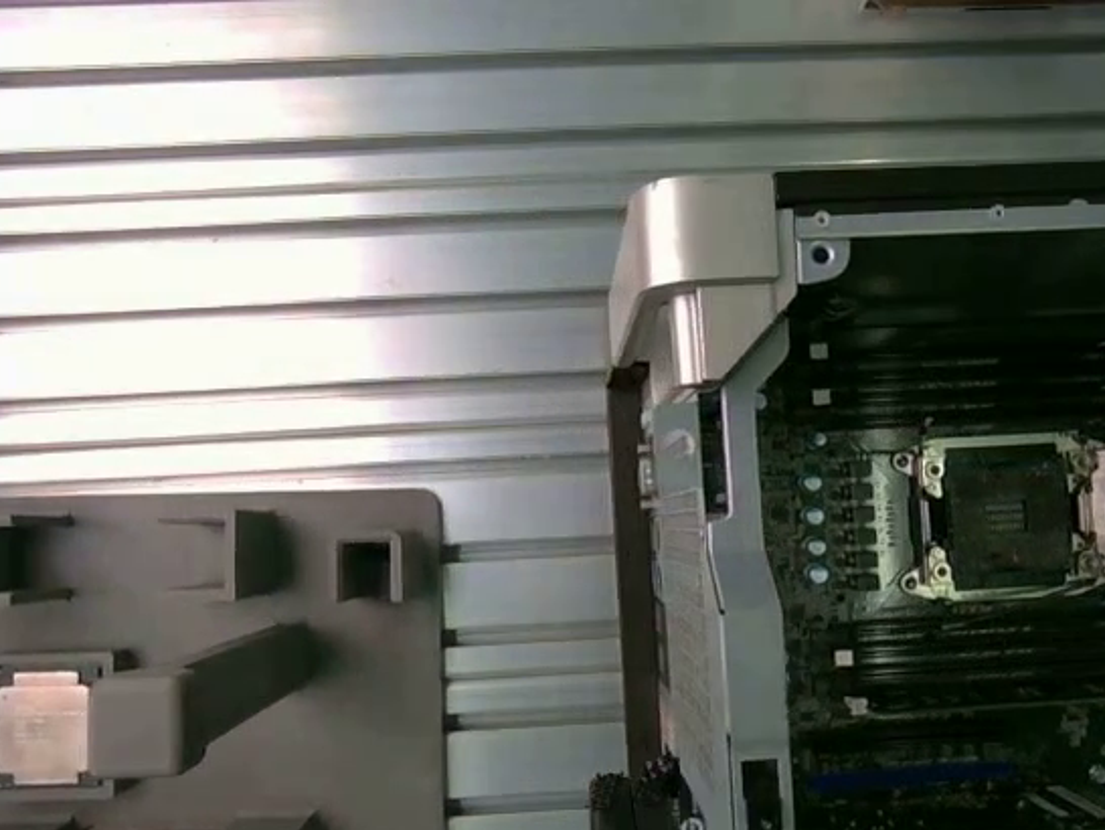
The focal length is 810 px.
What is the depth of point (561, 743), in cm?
37.9
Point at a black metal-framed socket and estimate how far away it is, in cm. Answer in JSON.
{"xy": [1002, 515], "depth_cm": 36.7}
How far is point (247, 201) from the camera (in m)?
0.384
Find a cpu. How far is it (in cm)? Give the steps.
Pixel: (41, 723)
Edge pixels: (41, 673), (41, 784)
Apparent size = 784 − 673 = 111 px
Real size ≈ 4.9 cm
Distance = focal length × real size / apparent size = 810 × 4.9 / 111 = 35.8 cm
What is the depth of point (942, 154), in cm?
39.4
